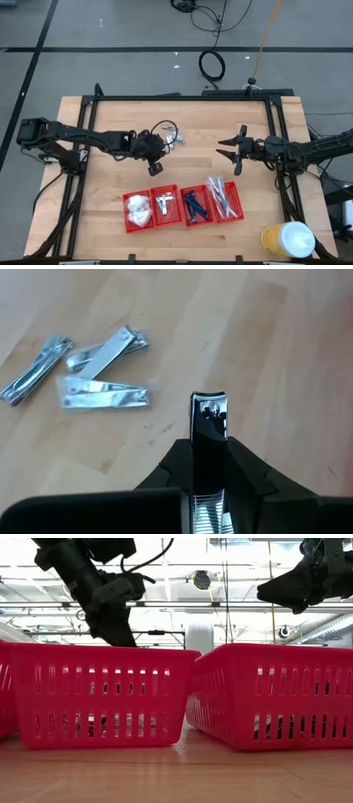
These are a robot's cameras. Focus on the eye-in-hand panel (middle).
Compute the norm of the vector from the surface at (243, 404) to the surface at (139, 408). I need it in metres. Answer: 0.092 m.
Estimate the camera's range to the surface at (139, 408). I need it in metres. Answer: 0.213 m.
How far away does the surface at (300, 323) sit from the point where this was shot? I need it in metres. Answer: 0.234 m.
